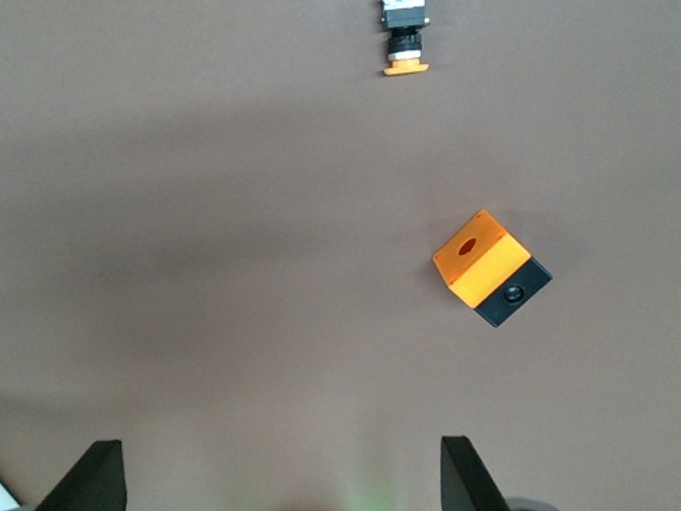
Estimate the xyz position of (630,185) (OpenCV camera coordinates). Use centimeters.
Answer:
(28.5, -6.9, 53.9)

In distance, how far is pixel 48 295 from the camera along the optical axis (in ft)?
1.80

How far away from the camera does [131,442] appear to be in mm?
624

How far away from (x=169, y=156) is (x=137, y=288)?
146 millimetres

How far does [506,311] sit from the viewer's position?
503 millimetres

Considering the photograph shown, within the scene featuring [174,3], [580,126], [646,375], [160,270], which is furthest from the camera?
[646,375]

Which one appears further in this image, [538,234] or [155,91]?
[538,234]

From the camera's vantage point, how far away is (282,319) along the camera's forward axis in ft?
1.89

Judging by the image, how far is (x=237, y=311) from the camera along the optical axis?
56.8cm

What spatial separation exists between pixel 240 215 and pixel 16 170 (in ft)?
0.71

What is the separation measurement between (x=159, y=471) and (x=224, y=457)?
83mm

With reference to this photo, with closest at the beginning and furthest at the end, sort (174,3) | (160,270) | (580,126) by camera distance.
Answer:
(174,3) → (580,126) → (160,270)

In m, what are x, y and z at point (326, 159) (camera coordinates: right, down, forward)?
(-0.014, -0.091, 0.513)

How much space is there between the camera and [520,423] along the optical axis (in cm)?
64.2

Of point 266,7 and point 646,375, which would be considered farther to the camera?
point 646,375

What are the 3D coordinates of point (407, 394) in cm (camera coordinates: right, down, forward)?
(7.6, 15.9, 61.9)

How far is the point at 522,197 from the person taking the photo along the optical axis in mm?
537

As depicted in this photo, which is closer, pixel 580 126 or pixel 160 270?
pixel 580 126

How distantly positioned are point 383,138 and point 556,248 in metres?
0.21

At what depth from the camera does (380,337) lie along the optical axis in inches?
23.20

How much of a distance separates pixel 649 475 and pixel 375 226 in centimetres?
48.4

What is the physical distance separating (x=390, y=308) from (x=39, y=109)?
1.289ft

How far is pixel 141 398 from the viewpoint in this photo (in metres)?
0.60
